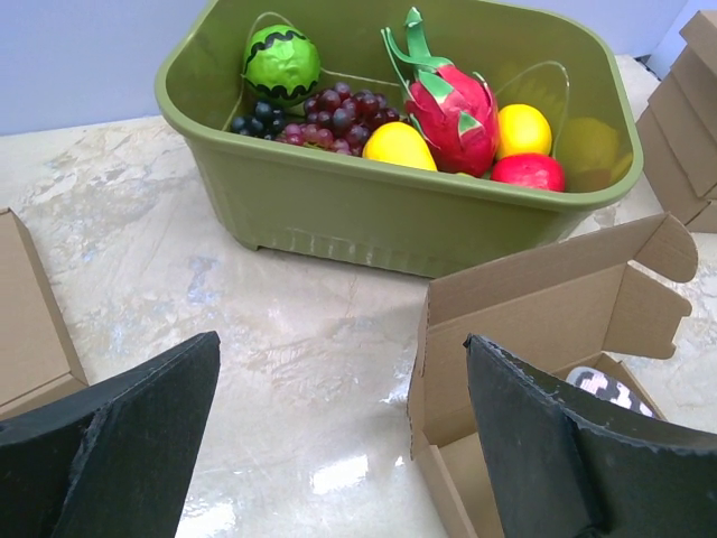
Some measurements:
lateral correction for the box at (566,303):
right
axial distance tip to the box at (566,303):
11.1 cm
